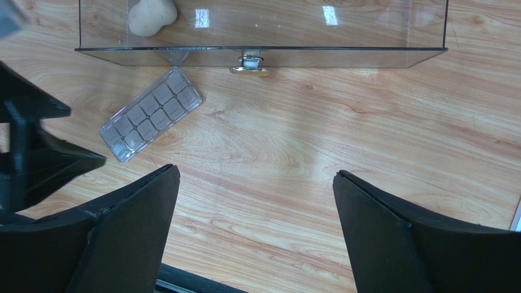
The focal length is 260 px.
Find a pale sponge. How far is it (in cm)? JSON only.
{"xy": [152, 13], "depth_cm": 27.0}
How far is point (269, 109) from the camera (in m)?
0.30
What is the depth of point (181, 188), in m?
0.33
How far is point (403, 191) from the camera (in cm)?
29.2
